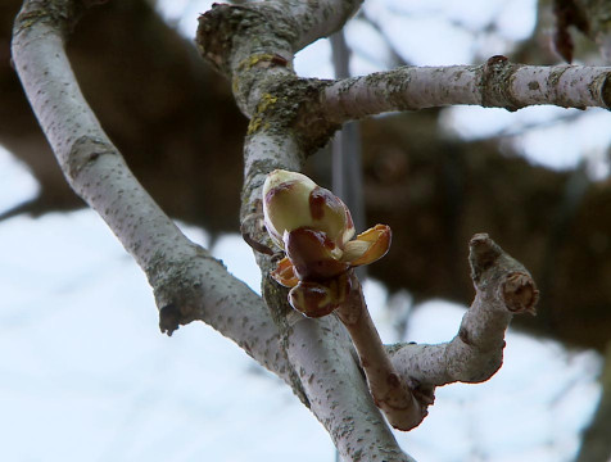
I want to know how far the bud at (x=316, y=241) is from the camera.
Answer:
about 26.5 cm
the spot at (x=141, y=217) or the budding twig at (x=380, y=365) nearer to camera
Answer:
the budding twig at (x=380, y=365)
Checking: how far is the bud at (x=316, y=241) from the opening flower bud at (x=303, y=208)?
Answer:
about 0.7 cm
What's the camera's distance to the opening flower bud at (x=303, y=208)?
Answer:
about 26.6 cm
which one closer to camera, the bare tree branch at (x=476, y=322) or the spot at (x=266, y=347)?
Answer:
the bare tree branch at (x=476, y=322)
depth from camera for the spot at (x=203, y=309)
Answer:
about 32.6 cm
What's the range from the camera to the spot at (x=277, y=199)?
Answer:
about 26.6 cm
The bare tree branch at (x=476, y=322) from the budding twig at (x=380, y=365), distance?
Answer:
about 2.7 cm
